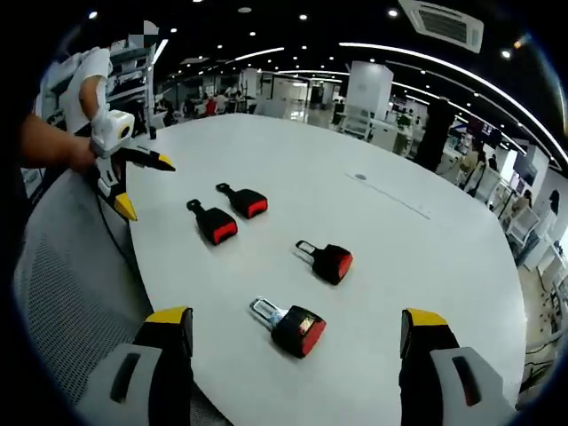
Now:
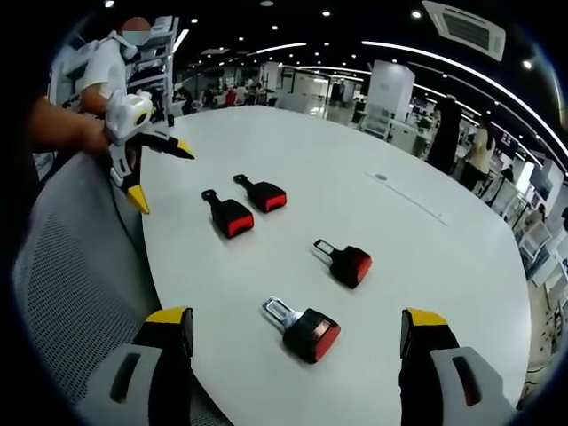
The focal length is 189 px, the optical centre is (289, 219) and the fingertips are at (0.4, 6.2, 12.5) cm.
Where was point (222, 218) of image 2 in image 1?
[207, 226]
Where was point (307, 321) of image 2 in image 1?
[292, 317]
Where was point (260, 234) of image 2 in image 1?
[244, 239]
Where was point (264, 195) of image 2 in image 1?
[246, 202]
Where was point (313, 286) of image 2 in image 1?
[297, 284]
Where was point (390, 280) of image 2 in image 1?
[373, 275]
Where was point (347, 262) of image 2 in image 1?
[328, 260]
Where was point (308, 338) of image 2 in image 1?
[295, 333]
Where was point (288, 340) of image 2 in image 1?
[277, 337]
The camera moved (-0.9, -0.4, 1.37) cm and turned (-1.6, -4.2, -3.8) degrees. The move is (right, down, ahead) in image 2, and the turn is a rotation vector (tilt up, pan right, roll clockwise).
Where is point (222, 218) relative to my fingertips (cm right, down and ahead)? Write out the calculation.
Same point in image 1: (207, 226)
Lens distortion: small
Without the rotation = (207, 226) rotated by (1.6, 4.2, 3.8) degrees = (223, 216)
Disparity in y = 216 - 218 = -2 px, too small to triangulate
Estimated depth ~ 28.5 cm
Right of the camera ~ -10.7 cm
Down from the camera ~ -0.1 cm
From the fingertips = (right, down, depth) - fingertips = (-10.7, -0.1, 28.5) - (0.4, 6.2, 12.5) = (-11.1, -6.3, 16.0) cm
Would closing now pinch that exact spot? no
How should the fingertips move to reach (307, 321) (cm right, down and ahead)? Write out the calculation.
Same point in image 1: (292, 317)
Lens distortion: too large to triangulate
Estimated depth ~ 17.7 cm
Right of the camera ~ 1.9 cm
Down from the camera ~ 10.8 cm
From the fingertips = (right, down, depth) - fingertips = (1.9, 10.8, 17.7) - (0.4, 6.2, 12.5) = (1.5, 4.6, 5.2) cm
Would closing now pinch that exact spot? no
